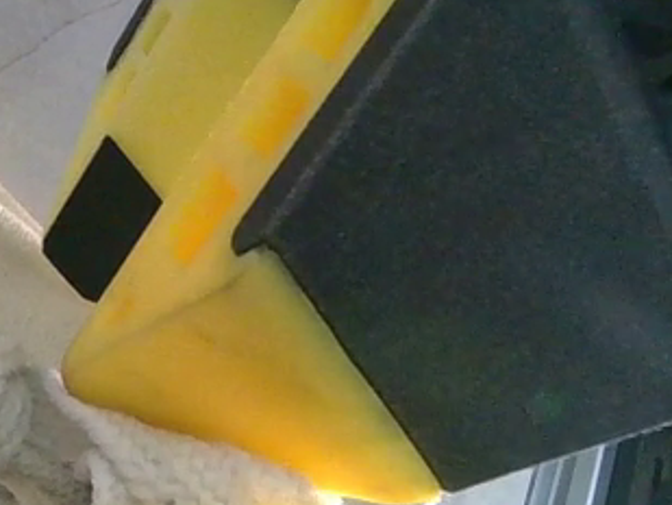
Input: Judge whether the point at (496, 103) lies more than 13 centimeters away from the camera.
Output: No
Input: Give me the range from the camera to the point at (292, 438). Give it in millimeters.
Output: 86 millimeters
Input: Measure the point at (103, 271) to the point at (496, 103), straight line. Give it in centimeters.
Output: 8 centimeters
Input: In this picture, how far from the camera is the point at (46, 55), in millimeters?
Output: 211 millimeters
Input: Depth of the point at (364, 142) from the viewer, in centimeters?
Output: 7 centimeters
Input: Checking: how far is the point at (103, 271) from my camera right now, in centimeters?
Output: 13 centimeters
